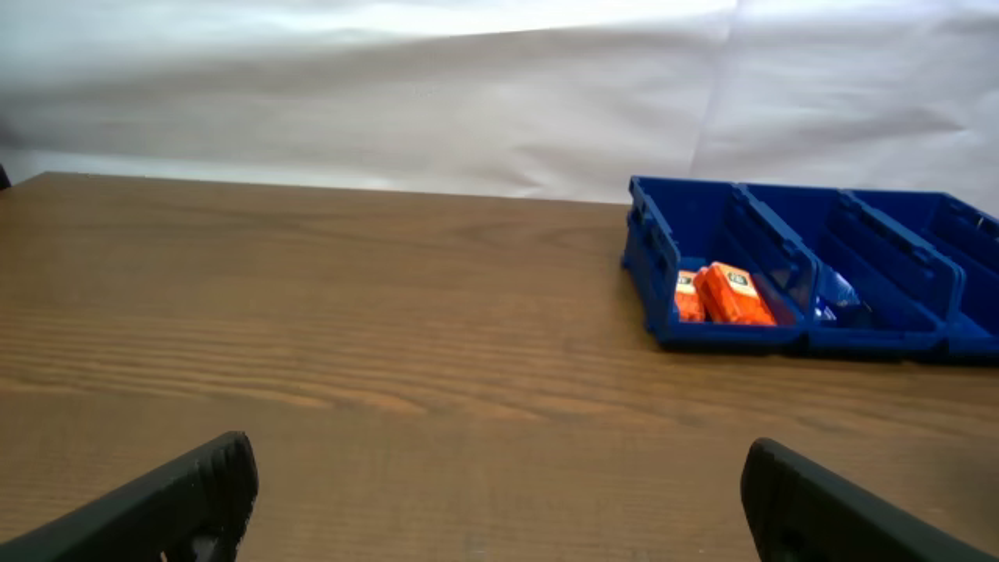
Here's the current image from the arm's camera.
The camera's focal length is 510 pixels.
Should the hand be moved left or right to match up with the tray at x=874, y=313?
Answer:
right
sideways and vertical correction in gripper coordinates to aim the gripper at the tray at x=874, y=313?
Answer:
0.293 meters right and 0.129 meters down.
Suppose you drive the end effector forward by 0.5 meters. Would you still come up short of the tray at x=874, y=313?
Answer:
No.
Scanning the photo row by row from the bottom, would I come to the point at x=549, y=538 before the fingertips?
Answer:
Yes.
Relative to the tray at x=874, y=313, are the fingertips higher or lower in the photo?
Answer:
Lower.
